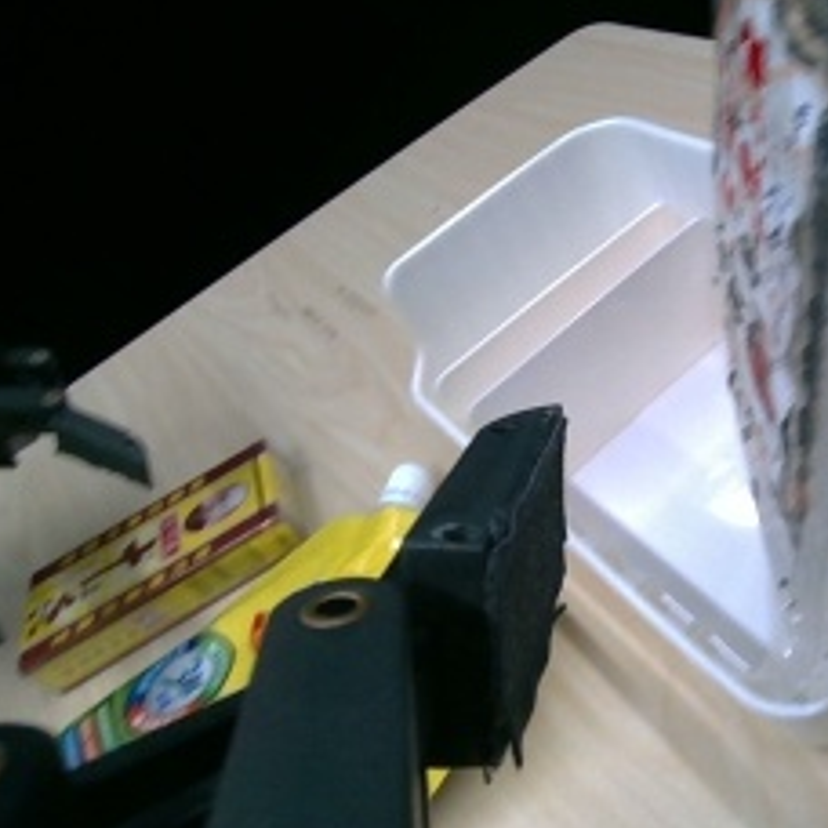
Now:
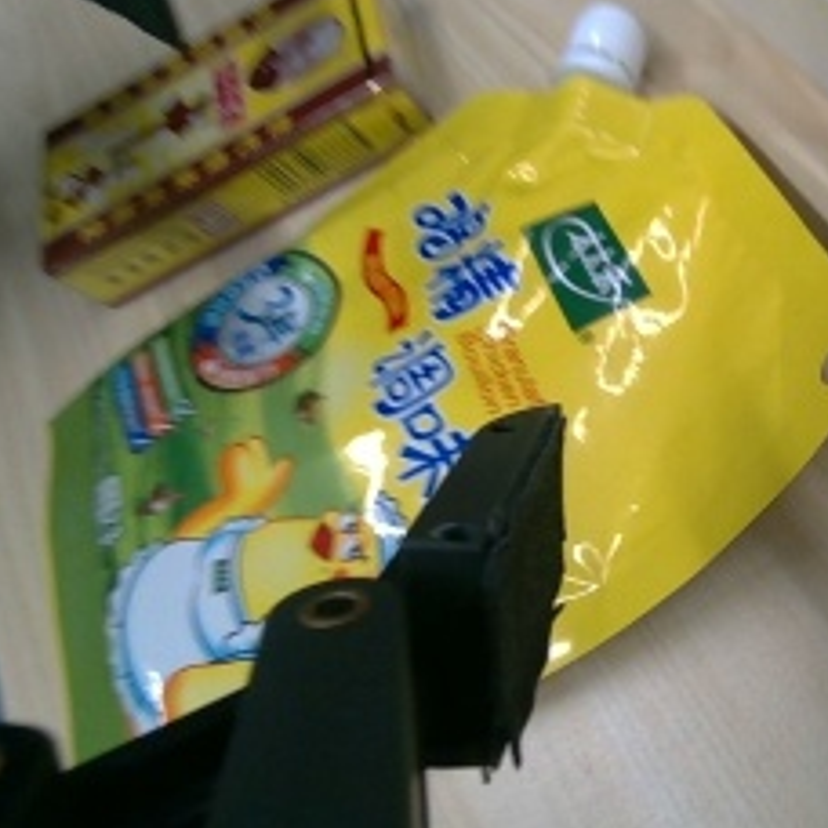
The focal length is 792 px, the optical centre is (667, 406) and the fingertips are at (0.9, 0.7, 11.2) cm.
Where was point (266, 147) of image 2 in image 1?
[193, 566]
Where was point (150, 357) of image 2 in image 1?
[94, 719]
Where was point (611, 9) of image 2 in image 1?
[411, 466]
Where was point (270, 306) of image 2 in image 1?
[186, 672]
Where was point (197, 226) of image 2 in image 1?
[138, 625]
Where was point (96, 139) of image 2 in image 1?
[69, 575]
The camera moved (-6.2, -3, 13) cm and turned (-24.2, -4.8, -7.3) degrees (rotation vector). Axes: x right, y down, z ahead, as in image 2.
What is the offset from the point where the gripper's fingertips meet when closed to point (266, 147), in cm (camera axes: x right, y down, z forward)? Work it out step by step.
Match in image 1: (193, 566)
Lens distortion: small, but the shift is too small to rely on once the turn is undone
Depth ≈ 21.7 cm
Right of the camera ≈ -11.1 cm
Down from the camera ≈ -7.2 cm
From the fingertips = (right, down, depth) − fingertips = (-11.1, -7.2, 21.7) − (0.9, 0.7, 11.2) = (-12.0, -7.9, 10.5) cm
Between the fingers? no
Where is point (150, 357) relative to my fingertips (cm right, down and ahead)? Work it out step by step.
Match in image 1: (94, 719)
Lens distortion: too large to triangulate
Depth ≈ 20.9 cm
Right of the camera ≈ -13.8 cm
Down from the camera ≈ -1.3 cm
From the fingertips = (right, down, depth) − fingertips = (-13.8, -1.3, 20.9) − (0.9, 0.7, 11.2) = (-14.7, -2.0, 9.7) cm
Between the fingers? no
